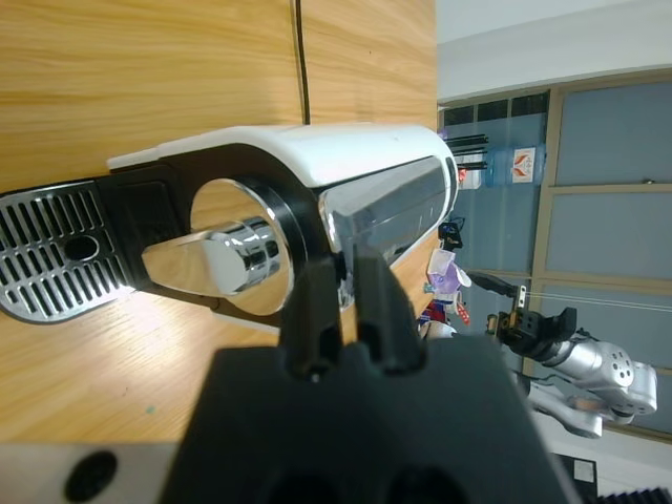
What's the camera depth reading for the point at x=153, y=158? [mm]
176 mm

Which one is more distant from the lens: the chrome lever @ x=383, y=211 or the point at x=415, y=140?
the point at x=415, y=140

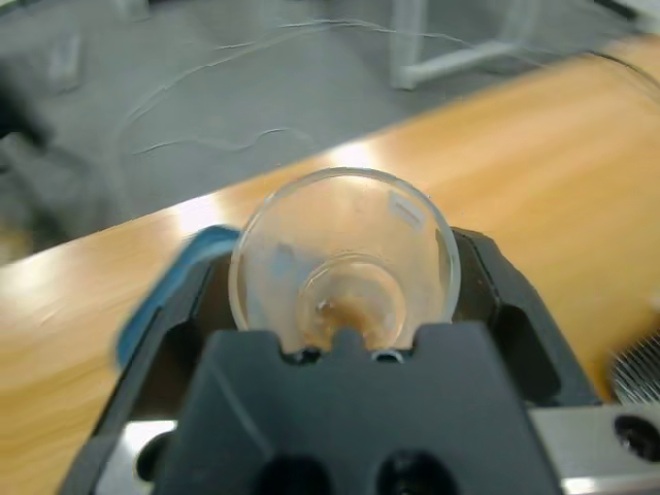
What's the camera depth reading for the point at x=256, y=62? [mm]
1909 mm

Which one is more distant from the lens: the point at x=357, y=440 or the point at x=134, y=293?
the point at x=134, y=293

